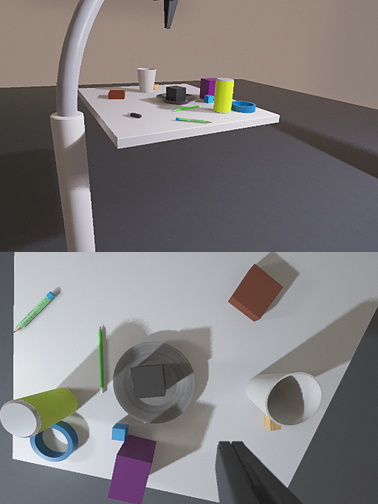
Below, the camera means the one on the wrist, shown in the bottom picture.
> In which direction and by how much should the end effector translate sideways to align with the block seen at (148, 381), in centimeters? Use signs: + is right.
-7.8
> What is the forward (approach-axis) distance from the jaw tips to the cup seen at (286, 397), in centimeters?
24.1
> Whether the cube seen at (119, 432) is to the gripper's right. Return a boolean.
False
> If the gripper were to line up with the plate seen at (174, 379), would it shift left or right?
left
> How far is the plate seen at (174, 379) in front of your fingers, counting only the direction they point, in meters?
0.283
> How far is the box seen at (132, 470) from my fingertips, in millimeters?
276
